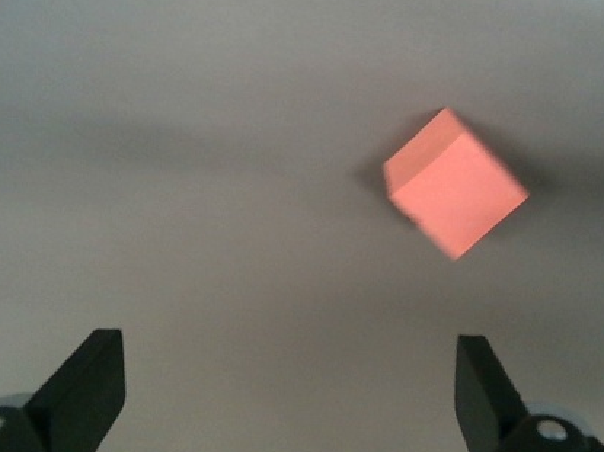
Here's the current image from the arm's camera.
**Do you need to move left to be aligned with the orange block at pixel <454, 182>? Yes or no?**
No.

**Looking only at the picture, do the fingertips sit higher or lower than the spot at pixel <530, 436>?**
Higher.

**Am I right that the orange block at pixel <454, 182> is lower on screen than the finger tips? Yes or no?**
No.

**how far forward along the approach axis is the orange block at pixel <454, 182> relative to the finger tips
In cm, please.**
17.4 centimetres.

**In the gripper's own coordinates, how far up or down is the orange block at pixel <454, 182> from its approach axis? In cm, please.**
3.0 centimetres up.

